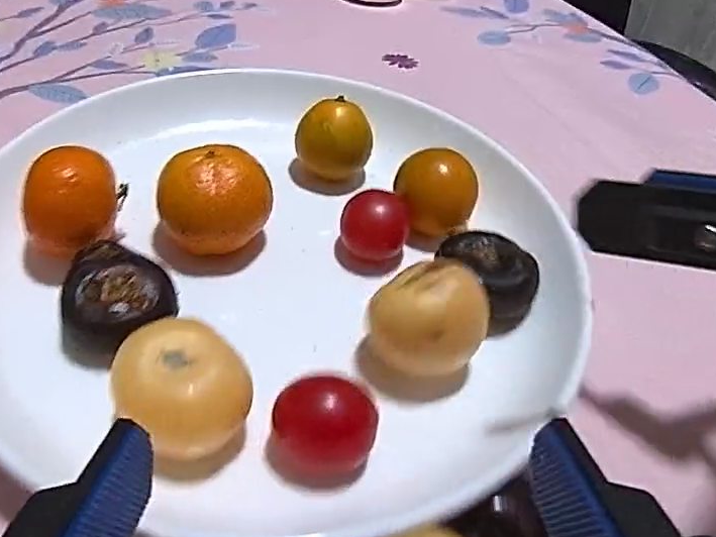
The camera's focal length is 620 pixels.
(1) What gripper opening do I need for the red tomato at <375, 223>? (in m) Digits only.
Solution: 0.028
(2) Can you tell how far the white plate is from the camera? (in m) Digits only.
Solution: 0.241
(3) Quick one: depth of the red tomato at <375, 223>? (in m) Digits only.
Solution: 0.250
